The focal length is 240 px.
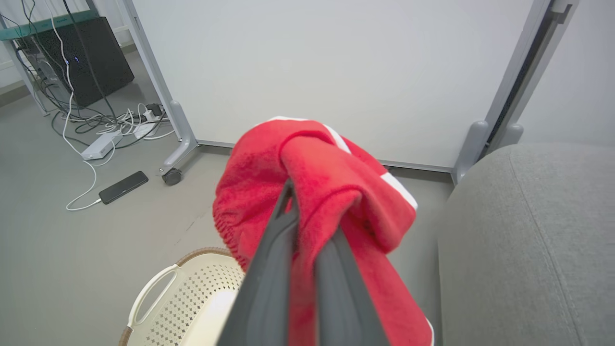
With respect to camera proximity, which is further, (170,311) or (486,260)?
(170,311)

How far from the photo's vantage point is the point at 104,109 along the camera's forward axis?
1443mm

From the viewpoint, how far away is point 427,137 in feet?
2.125

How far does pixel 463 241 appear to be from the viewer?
0.347 m

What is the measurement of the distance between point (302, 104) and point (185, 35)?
0.378 meters

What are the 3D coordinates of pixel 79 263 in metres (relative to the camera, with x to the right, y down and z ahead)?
(-0.631, 0.259, 0.623)

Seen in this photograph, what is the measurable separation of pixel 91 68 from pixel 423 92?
6.524 ft

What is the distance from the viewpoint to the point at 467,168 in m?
0.664

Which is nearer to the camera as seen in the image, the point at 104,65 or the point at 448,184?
the point at 448,184

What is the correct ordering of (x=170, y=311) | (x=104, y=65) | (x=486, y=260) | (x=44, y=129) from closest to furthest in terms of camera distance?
1. (x=486, y=260)
2. (x=170, y=311)
3. (x=44, y=129)
4. (x=104, y=65)

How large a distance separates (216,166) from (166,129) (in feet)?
1.571

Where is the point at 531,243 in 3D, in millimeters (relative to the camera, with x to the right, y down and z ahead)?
(241, 77, 237)

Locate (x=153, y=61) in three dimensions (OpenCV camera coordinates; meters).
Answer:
(-0.483, -0.350, 0.733)

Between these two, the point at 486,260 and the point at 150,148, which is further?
the point at 150,148

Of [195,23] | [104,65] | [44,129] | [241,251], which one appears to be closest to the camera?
[241,251]

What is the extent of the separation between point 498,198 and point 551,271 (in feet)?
0.381

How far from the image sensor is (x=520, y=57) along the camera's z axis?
1.543ft

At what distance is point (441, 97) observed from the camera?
0.567 m

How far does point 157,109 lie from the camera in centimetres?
123.0

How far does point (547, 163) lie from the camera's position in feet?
0.983

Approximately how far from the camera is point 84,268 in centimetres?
61.1

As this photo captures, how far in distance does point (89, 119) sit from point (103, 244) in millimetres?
1071

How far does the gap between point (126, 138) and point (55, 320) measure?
2.798ft
